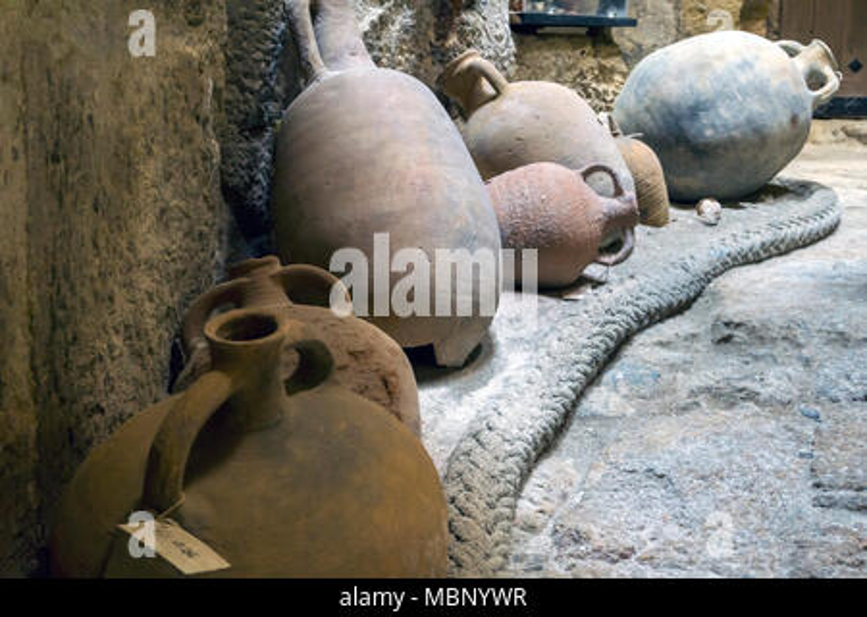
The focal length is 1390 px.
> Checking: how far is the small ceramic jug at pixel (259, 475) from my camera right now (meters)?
About 1.338m from the camera.
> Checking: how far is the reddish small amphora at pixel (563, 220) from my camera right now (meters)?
About 2.231m from the camera.
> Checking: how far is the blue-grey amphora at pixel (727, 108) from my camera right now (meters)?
About 2.875m from the camera.
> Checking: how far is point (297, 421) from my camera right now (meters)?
About 1.381m from the camera.
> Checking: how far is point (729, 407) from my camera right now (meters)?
About 1.917m from the camera.
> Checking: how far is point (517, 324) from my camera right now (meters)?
About 2.166m from the camera.
